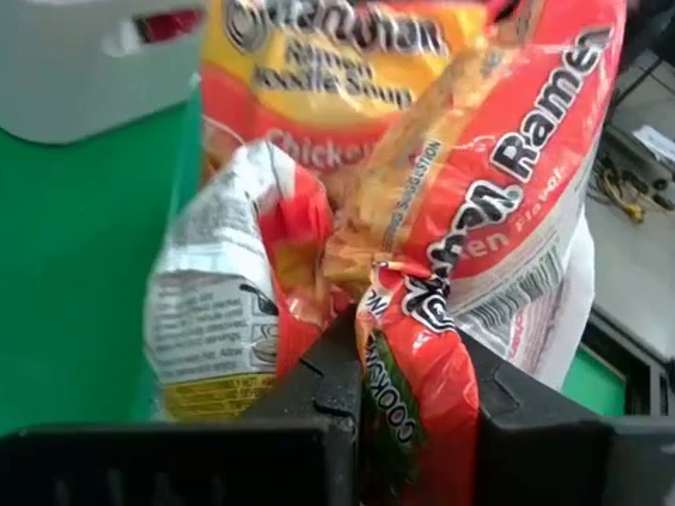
Q: Quick one: depth of the orange-yellow noodle packet at [412, 323]? Roughly is fine.
A: Approx. 8 cm.
Q: What is the distance between the camera and pixel [187, 280]? Roughly is fine.
A: Approx. 11 cm.
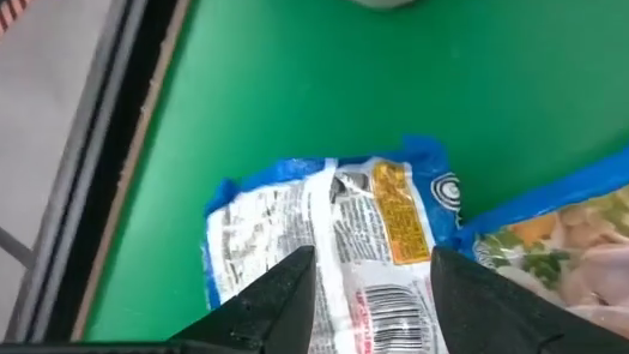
Q: Quick one: depth of the blue-and-white noodle packet at [358, 240]? Roughly is fine.
A: Approx. 14 cm.
Q: What is the distance between the camera and pixel [224, 106]? Roughly is fine.
A: Approx. 20 cm.
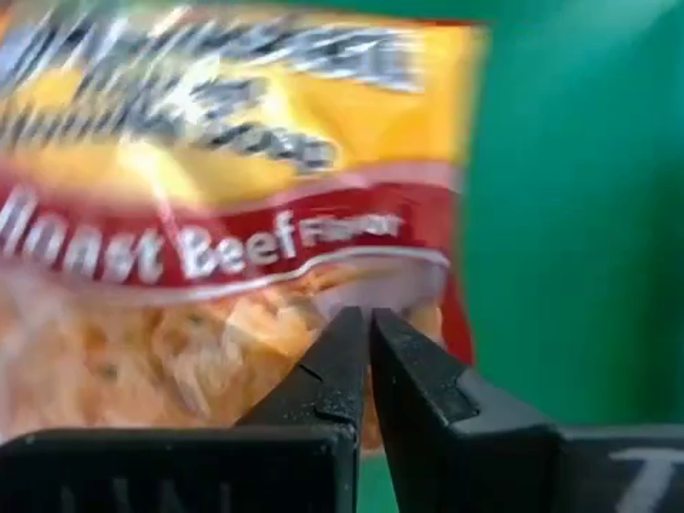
Q: Quick one: depth of pixel [569, 359]? Roughly is fine.
A: Approx. 14 cm.
Q: What is the distance between the camera and pixel [600, 355]? Roughly is fine.
A: Approx. 14 cm.
